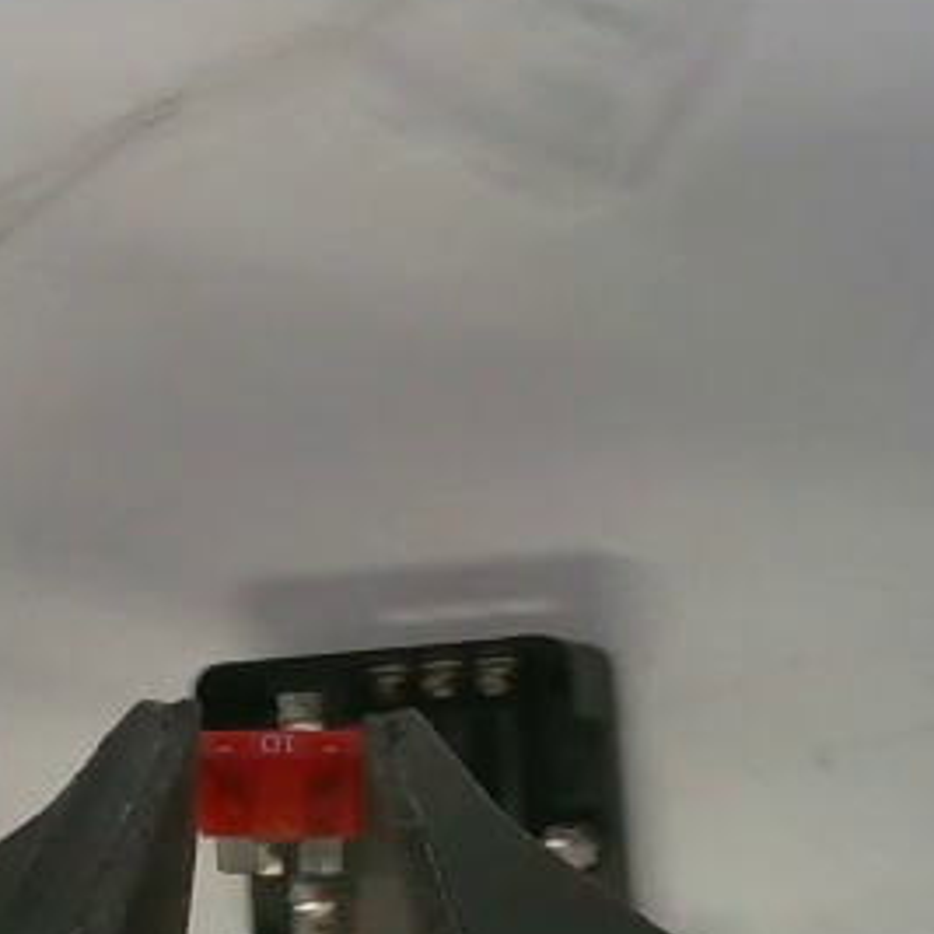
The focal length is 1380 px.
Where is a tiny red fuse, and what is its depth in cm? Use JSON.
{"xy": [274, 788], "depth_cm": 14.1}
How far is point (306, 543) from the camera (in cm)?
33.2
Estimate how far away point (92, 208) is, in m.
0.373
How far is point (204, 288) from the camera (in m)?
0.353
